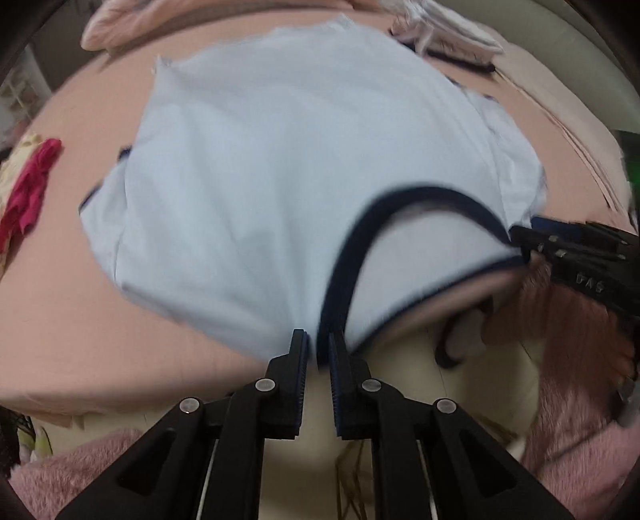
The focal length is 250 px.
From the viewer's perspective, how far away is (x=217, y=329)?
0.124 meters

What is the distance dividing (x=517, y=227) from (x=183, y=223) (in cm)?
25.2

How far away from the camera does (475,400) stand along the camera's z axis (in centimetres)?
50.1

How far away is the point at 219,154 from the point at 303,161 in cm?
6.0

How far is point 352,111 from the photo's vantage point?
0.172m

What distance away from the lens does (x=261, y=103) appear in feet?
0.555

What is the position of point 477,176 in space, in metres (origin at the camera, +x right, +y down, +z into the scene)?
(0.134, -0.081, 0.165)

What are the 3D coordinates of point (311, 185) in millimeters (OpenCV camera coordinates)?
(-4, -55, 149)

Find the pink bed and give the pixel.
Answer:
(60, 288)

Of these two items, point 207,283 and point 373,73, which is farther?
point 373,73

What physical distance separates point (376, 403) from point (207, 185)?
0.500 ft

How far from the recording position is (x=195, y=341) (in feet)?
0.397

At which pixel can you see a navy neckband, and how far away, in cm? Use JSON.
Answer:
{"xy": [344, 277], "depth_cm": 13.2}

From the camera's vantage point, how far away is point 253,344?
0.125 m

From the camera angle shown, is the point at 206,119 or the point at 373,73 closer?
the point at 206,119

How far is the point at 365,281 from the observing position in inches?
5.35

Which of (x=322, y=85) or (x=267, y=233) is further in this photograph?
(x=322, y=85)

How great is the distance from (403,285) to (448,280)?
0.033 metres

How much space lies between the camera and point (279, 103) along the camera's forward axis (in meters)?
0.170
